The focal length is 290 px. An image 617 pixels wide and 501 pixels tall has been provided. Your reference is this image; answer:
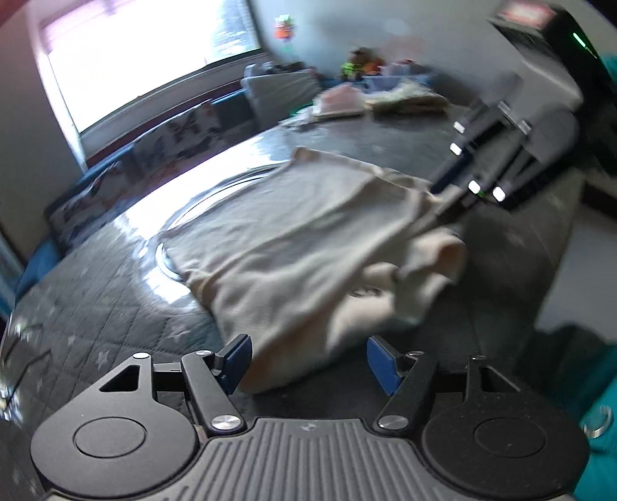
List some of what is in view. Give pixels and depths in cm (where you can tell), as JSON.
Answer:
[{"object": "butterfly-print sofa", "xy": [162, 150], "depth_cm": 152.6}, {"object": "round metal-rimmed inset", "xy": [216, 193], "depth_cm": 45.6}, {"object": "cream knit garment", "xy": [293, 239], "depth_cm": 26.0}, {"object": "bright window", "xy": [147, 58]}]

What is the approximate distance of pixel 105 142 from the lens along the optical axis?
5.757 feet

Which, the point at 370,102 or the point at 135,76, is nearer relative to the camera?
the point at 370,102

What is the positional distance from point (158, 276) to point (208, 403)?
0.29 meters

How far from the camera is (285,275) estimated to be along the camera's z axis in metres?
0.23

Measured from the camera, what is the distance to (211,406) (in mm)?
68

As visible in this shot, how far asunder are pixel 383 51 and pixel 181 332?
2149 mm

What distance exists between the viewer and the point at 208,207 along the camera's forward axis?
0.41 m

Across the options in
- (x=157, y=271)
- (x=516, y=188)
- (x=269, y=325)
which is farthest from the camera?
(x=157, y=271)

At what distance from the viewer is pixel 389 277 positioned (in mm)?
201

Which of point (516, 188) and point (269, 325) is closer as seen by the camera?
point (516, 188)

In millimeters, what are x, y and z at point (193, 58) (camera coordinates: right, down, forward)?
(-1121, -2047, 2009)

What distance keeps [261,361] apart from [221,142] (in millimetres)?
1870

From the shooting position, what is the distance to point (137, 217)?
495 mm

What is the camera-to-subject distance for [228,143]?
1.76 metres

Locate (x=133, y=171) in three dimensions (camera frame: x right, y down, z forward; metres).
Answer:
(-1.141, -0.641, 1.510)

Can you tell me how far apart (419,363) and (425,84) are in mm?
1743

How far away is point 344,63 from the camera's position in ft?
6.01
